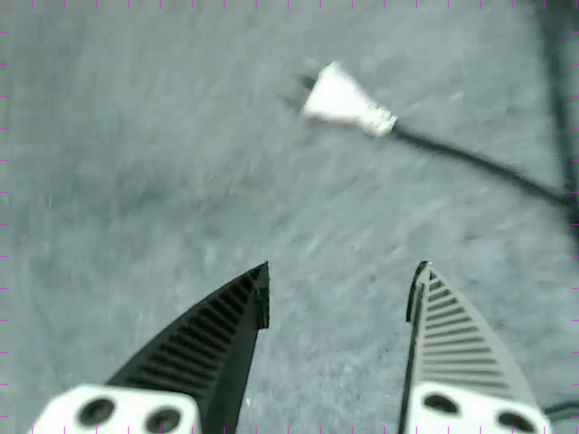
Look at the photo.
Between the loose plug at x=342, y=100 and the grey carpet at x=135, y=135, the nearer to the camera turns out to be the loose plug.
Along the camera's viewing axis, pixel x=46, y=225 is 0.227 m out.
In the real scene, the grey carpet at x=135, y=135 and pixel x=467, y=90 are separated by 0.163 m, point to point.
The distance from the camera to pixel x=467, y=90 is 0.182 m.
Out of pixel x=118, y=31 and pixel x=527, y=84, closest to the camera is pixel x=527, y=84.
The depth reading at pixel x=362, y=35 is 0.189 m.
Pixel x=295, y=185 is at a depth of 0.199 m.
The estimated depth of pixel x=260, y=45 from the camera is 0.199 m.
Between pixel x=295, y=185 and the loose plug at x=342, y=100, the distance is 0.045 m.
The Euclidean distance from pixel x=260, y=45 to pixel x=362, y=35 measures 0.049 m.
